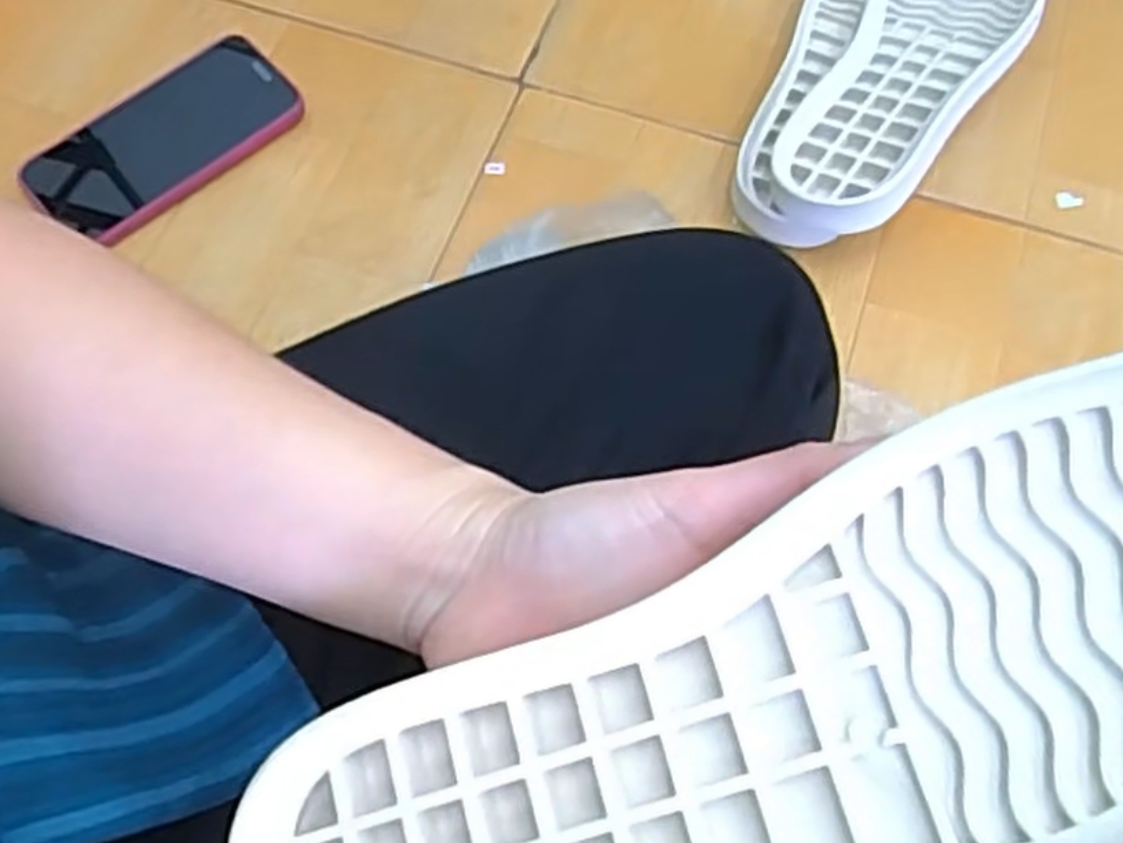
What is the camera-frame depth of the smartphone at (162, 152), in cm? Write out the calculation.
Opposite edges: (49, 216), (280, 70)
Real size across the view: about 16.7 cm
Size in pixels = sqrt((280 - 49)^2 + (216 - 70)^2) = 273 px
Focal length: about 1050 px
Distance from the camera = focal length * real size / size in pixels = 1050 * 16.7 / 273 = 64.2 cm
